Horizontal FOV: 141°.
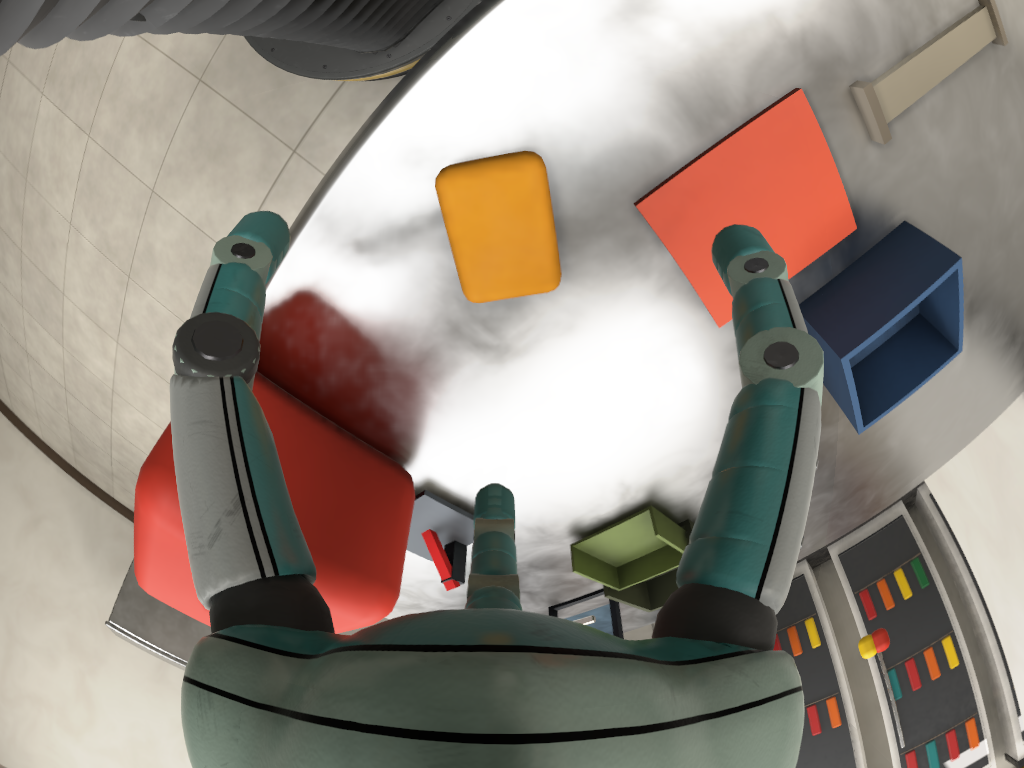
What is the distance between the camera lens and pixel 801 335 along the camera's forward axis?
68 mm

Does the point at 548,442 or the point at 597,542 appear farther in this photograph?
the point at 597,542

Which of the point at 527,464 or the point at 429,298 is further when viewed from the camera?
the point at 527,464

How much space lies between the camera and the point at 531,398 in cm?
26.9

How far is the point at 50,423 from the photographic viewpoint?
1599 mm

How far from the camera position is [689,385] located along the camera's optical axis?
0.26 meters

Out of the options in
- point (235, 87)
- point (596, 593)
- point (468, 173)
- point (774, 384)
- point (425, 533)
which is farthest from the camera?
point (235, 87)

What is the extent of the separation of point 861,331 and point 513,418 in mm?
228

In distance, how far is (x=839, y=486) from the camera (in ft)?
1.18

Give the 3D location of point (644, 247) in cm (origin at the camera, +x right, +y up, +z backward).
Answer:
(6.9, 7.1, -20.2)

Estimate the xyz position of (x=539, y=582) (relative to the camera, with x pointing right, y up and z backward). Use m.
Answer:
(0.033, -0.237, -0.459)

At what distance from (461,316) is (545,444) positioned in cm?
11.8

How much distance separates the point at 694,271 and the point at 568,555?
32.1 centimetres

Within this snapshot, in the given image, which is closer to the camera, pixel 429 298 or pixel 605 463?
pixel 429 298

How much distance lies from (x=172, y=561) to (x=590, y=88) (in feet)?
1.15

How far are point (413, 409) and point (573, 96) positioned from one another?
211 mm

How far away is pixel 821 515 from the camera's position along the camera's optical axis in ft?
1.30

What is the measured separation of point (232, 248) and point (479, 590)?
12.4 cm

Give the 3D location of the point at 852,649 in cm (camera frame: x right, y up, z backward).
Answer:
(242.4, -189.0, -182.1)

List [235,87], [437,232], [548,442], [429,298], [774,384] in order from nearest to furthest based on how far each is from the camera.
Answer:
[774,384] < [437,232] < [429,298] < [548,442] < [235,87]

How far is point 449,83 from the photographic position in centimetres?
15.0

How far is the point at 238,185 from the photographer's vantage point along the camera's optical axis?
0.91m

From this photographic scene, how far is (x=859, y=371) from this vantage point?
237mm
